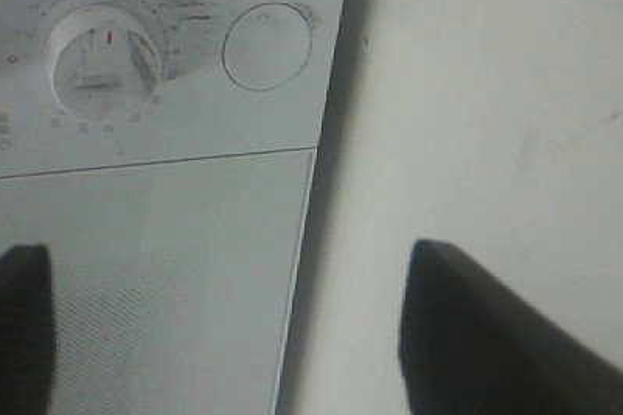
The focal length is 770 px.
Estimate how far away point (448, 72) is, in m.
0.259
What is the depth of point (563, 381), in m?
0.079
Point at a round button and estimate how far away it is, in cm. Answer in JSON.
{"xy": [267, 45], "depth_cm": 28.8}
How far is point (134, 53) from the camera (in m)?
0.255
